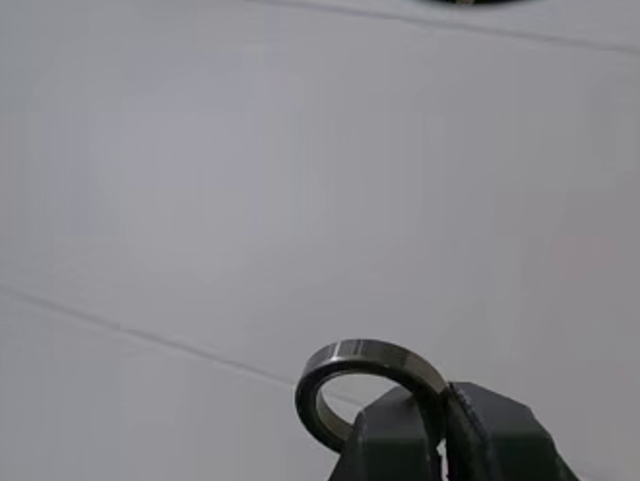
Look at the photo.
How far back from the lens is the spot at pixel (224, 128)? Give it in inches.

32.7 inches.

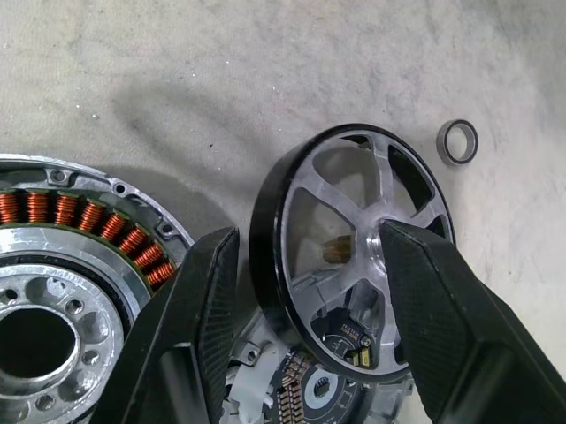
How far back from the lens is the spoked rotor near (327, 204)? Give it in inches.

4.8 inches.

